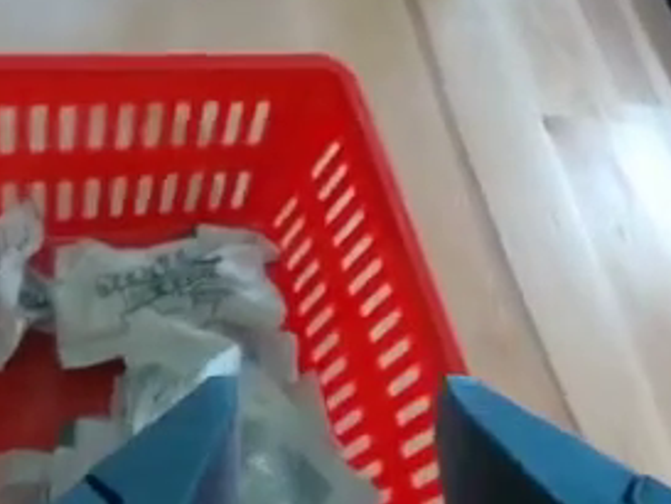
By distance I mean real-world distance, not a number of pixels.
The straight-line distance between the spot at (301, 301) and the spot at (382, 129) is 8.6 cm.
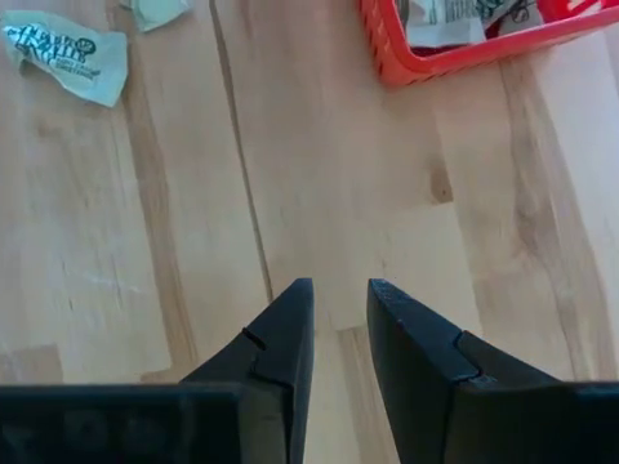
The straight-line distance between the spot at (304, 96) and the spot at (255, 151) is 3.2 cm.
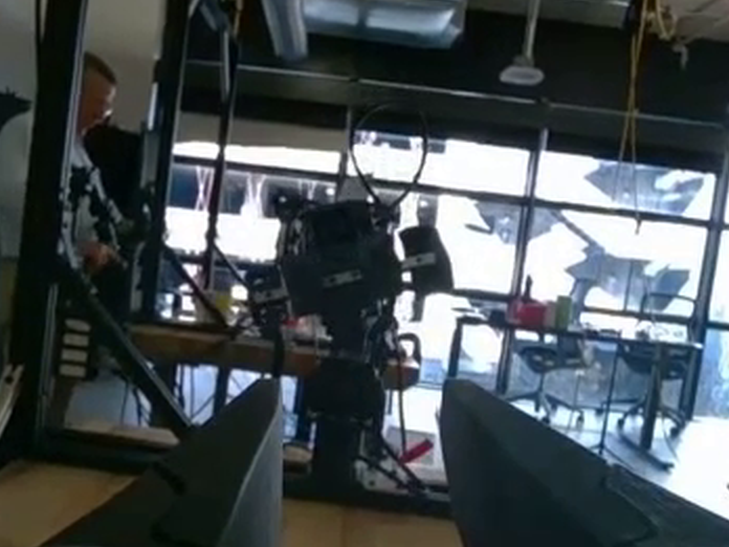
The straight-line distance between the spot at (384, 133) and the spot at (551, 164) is 111.5 cm.
